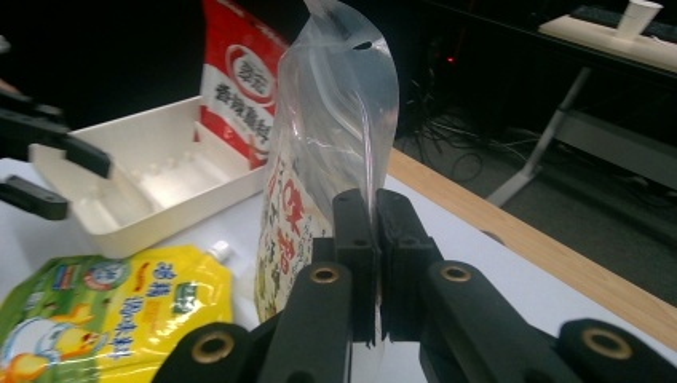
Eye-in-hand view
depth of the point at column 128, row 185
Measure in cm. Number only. 42.6
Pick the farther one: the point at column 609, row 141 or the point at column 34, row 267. point at column 609, row 141
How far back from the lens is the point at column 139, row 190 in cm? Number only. 40.4
